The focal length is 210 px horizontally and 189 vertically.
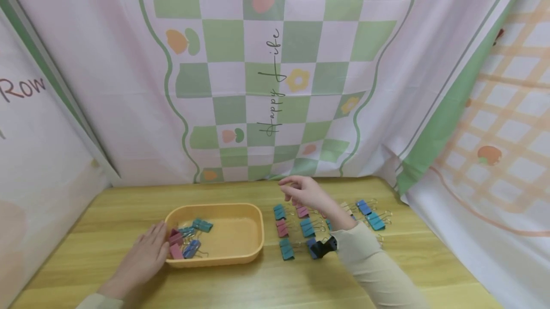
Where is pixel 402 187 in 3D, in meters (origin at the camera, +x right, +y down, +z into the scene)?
(0.439, 0.119, 0.656)

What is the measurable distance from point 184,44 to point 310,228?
579 mm

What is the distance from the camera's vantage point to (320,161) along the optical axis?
690 millimetres

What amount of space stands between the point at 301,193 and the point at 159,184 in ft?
1.72

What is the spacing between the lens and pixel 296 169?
72.5cm

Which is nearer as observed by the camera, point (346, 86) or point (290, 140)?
point (346, 86)

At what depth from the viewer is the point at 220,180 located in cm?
72.8

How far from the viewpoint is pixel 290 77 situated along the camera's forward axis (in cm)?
49.1

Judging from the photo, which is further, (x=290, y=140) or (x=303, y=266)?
(x=290, y=140)

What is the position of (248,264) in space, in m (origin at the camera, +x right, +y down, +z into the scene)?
(-0.039, 0.292, 0.489)

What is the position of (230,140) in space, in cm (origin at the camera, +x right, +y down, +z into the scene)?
(-9.9, -4.6, 60.1)

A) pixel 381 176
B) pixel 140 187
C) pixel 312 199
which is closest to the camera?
pixel 312 199

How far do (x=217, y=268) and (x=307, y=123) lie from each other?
1.547 ft

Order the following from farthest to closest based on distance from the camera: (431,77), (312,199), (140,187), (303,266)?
(140,187)
(431,77)
(303,266)
(312,199)

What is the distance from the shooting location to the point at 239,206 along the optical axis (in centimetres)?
60.6

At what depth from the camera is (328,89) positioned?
0.52 m

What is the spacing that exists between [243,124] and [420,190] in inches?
23.41

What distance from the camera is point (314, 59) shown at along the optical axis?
1.554ft

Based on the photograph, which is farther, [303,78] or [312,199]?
[303,78]

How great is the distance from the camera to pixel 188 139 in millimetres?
587

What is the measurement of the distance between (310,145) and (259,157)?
17.5cm

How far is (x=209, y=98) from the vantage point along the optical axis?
0.51 meters

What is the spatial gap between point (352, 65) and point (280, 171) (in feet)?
1.39
